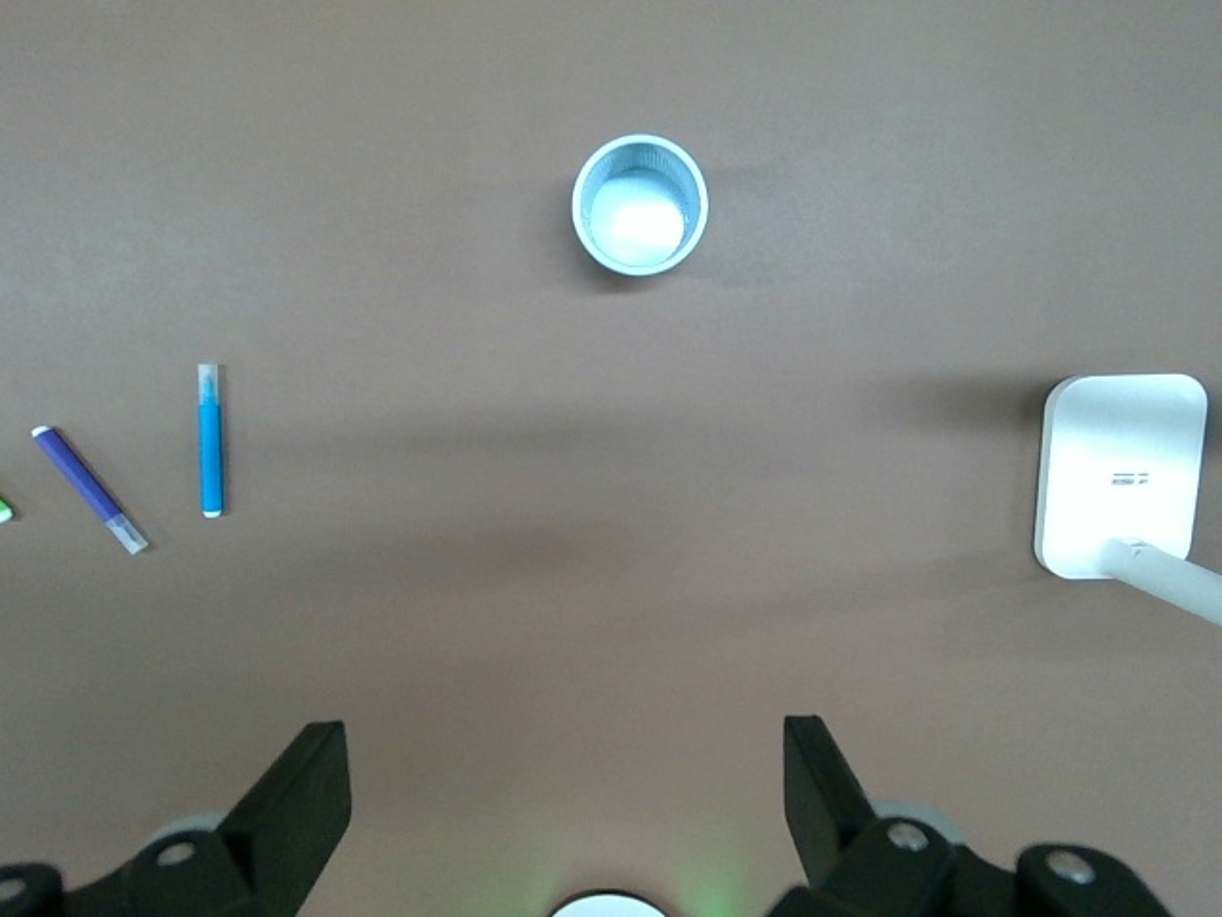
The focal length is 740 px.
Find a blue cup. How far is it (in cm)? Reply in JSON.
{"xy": [640, 207], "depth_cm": 57.3}
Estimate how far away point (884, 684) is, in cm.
65.2
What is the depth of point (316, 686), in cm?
67.4
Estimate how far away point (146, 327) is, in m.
0.614
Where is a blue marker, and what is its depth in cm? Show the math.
Position in the image: (212, 440)
Opposite edges: (209, 363), (213, 518)
Size in the image = √((213 − 209)² + (518 − 363)²) = 155 px
Physical size ≈ 13.3 cm
Distance = focal length × physical size / size in the image = 740 × 13.3 / 155 = 63.5 cm
